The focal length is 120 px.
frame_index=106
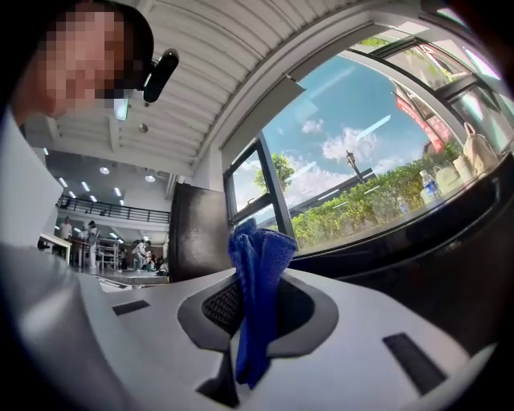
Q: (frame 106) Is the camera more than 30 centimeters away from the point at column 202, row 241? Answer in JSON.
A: {"estimate": true}
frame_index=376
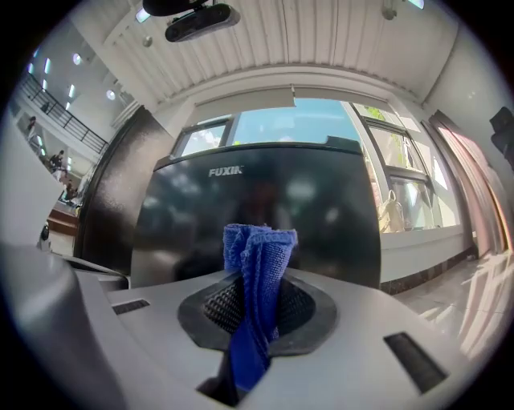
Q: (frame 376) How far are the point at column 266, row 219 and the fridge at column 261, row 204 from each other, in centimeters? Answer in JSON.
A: {"estimate_cm": 1.8}
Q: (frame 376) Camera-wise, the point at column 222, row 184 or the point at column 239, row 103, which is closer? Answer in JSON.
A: {"estimate": "point at column 222, row 184"}
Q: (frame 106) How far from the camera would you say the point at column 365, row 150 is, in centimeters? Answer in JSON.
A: {"estimate_cm": 75.1}
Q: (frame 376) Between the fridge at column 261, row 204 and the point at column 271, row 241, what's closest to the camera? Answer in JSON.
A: {"estimate": "point at column 271, row 241"}
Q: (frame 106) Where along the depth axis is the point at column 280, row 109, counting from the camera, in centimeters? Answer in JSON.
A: {"estimate_cm": 119.4}
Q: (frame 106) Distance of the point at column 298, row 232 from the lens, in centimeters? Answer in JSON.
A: {"estimate_cm": 105.0}
